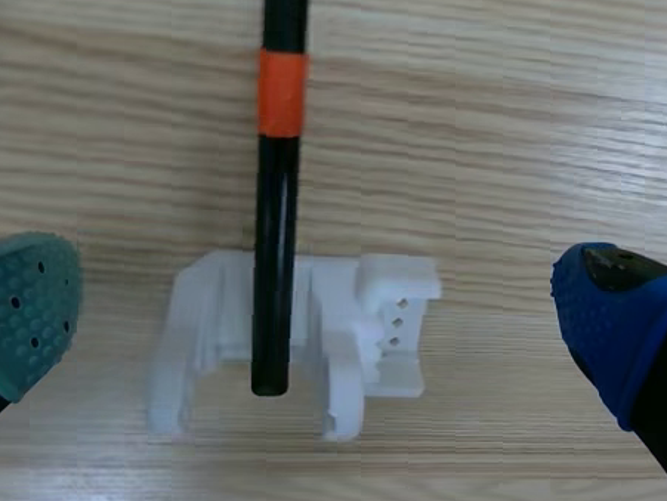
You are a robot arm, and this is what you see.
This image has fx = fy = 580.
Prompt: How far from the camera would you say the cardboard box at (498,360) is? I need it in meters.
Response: I can't see the cardboard box here.

Prompt: How far off is the white plastic stand at (207,331) from whoever took this picture? I need it in meters.
Response: I'd say 0.175 meters.

